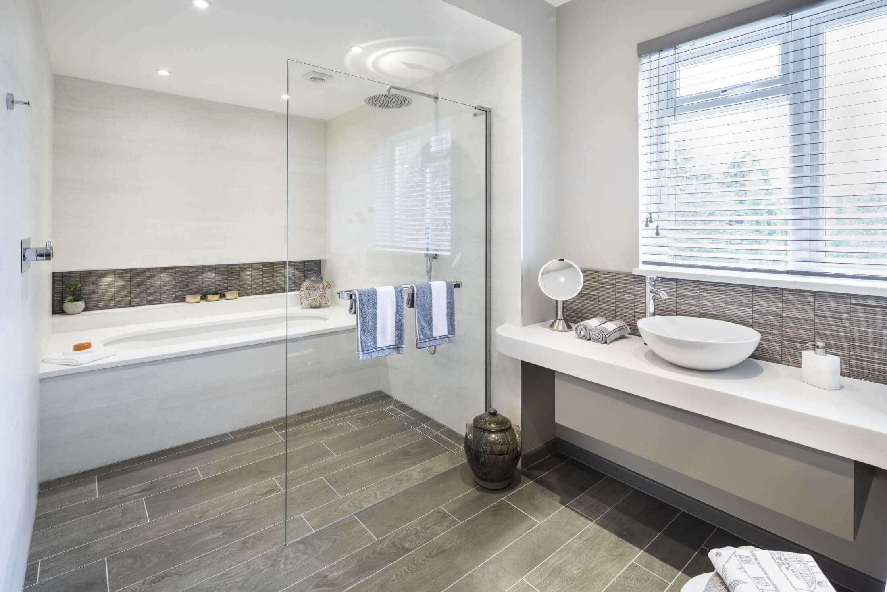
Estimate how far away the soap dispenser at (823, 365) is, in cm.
162.7
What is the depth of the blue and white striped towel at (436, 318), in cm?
243.9
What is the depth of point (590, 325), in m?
2.32
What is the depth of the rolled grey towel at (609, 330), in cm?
225.8
